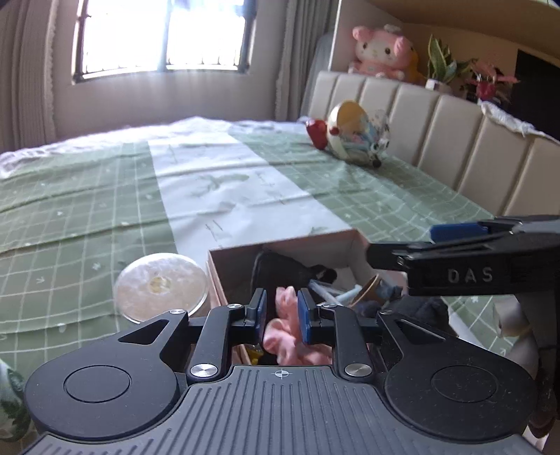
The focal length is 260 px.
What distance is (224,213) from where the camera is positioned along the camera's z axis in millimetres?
455

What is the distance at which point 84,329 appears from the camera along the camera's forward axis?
21.0cm

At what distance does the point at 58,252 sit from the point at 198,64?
190.5cm

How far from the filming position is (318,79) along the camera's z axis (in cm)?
125.0

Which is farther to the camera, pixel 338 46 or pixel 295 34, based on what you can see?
pixel 295 34

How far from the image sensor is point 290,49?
170.3cm

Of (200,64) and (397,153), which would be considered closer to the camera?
(397,153)

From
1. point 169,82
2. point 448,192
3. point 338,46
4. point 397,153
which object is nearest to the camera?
point 448,192

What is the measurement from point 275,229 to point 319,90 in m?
1.126

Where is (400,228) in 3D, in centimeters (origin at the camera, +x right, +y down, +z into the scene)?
(24.2, -0.6, 49.2)

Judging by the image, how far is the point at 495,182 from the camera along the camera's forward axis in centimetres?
59.3

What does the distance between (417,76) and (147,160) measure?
56.89 inches

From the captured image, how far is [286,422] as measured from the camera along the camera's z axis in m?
0.043

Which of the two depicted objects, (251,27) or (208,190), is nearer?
(208,190)

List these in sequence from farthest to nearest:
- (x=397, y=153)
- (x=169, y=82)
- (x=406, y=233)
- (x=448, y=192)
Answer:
(x=169, y=82)
(x=397, y=153)
(x=448, y=192)
(x=406, y=233)

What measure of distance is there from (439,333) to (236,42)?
2266 millimetres

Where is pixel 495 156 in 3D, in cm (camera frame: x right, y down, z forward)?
(65.3, -22.8, 57.6)

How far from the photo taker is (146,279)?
0.176 meters

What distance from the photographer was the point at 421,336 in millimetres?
75

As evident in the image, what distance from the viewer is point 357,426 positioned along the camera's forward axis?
0.134 feet

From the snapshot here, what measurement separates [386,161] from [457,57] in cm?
96.3

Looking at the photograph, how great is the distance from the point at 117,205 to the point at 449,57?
1.394 metres

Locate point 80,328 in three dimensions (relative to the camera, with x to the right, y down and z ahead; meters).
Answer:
(-0.219, 0.107, 0.208)
